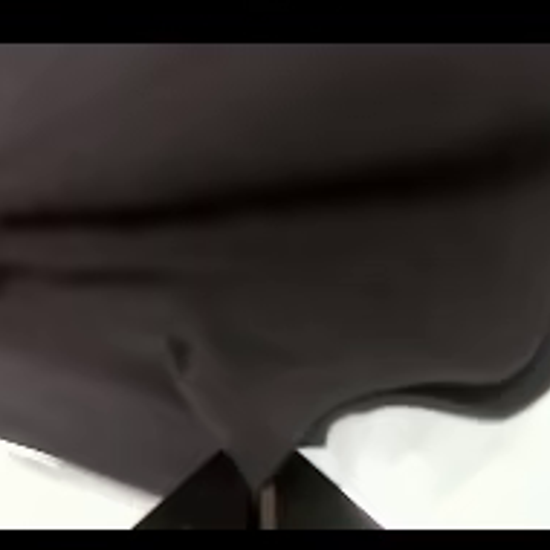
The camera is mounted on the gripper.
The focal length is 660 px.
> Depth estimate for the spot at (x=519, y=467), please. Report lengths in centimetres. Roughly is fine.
24
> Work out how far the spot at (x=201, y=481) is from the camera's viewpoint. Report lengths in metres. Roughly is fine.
0.15
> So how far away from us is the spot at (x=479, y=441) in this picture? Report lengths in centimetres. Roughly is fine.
25
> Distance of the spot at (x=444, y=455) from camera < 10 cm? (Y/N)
N
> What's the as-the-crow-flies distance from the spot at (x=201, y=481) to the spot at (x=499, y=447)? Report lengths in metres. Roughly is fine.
0.14
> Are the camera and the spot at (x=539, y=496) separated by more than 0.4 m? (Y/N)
N
